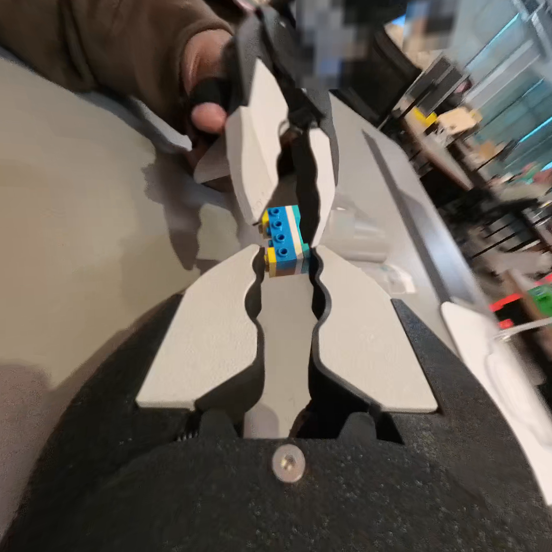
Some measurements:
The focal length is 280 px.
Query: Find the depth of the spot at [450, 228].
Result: The spot at [450, 228] sits 3827 millimeters from the camera.
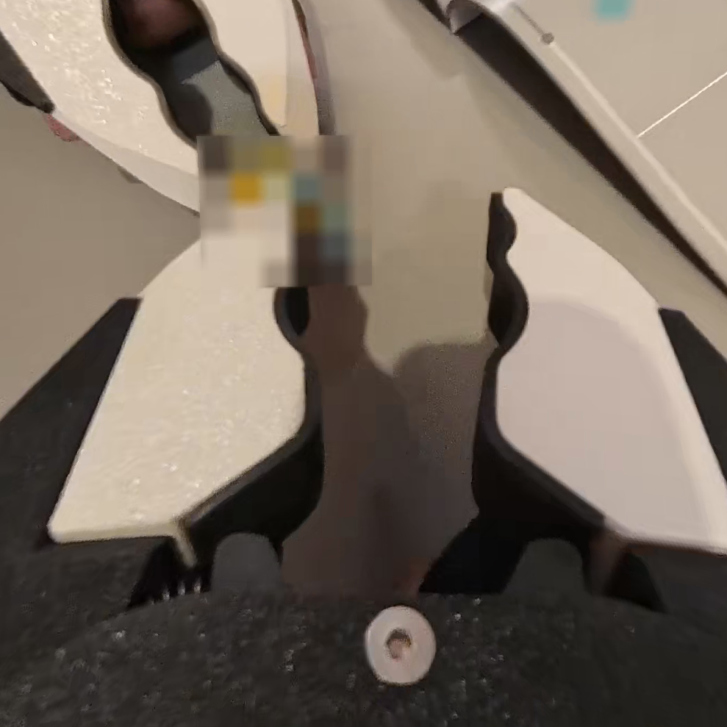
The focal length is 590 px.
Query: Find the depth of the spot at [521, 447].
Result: The spot at [521, 447] sits 74 millimeters from the camera.
